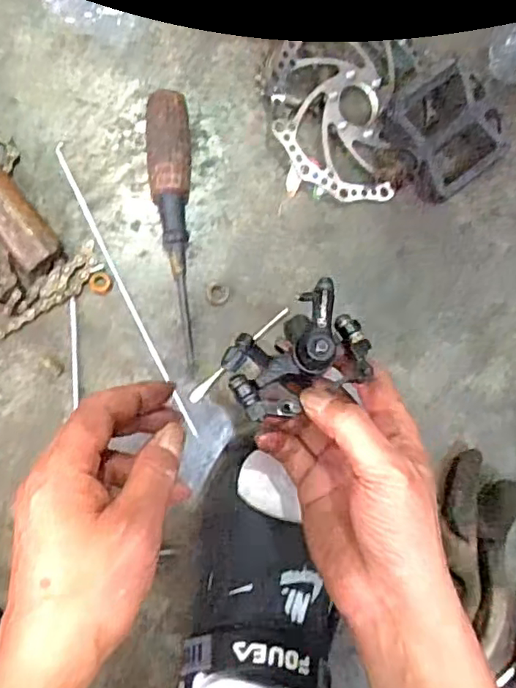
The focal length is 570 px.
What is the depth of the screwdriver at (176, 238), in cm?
43.6
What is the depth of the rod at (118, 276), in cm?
44.6
